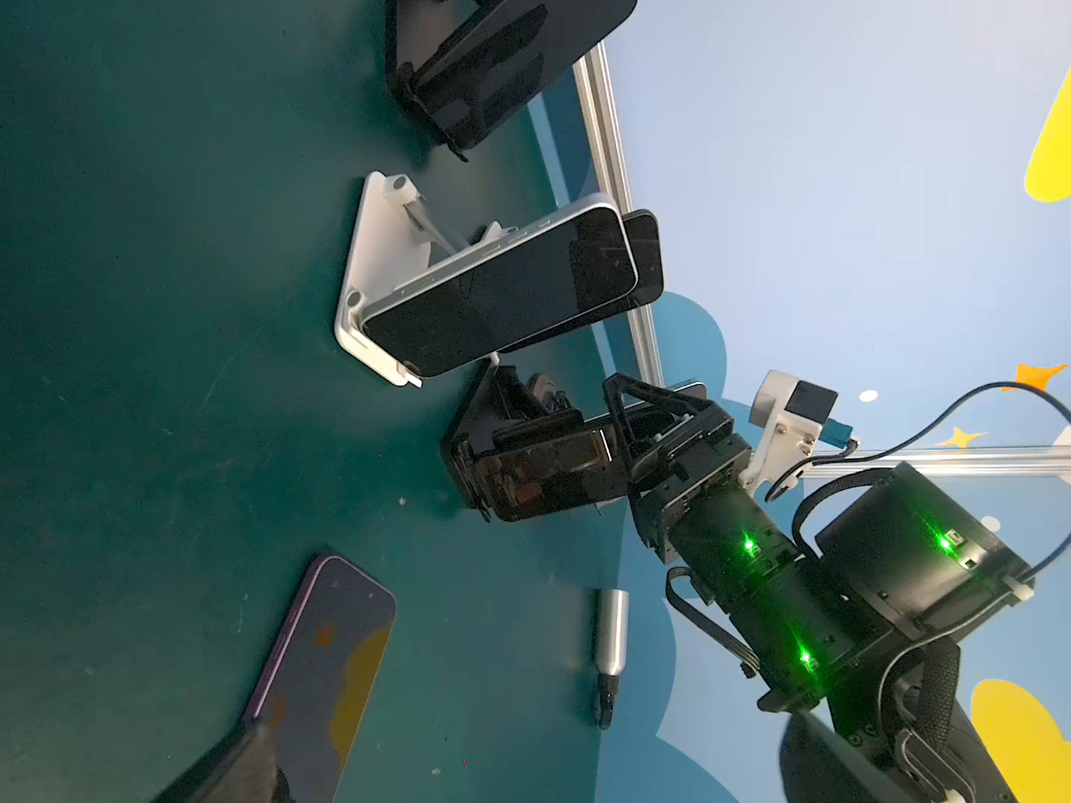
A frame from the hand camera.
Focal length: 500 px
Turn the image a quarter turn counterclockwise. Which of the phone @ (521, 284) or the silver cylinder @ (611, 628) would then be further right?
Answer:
the silver cylinder
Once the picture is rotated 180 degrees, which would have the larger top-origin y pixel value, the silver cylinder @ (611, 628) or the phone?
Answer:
the phone
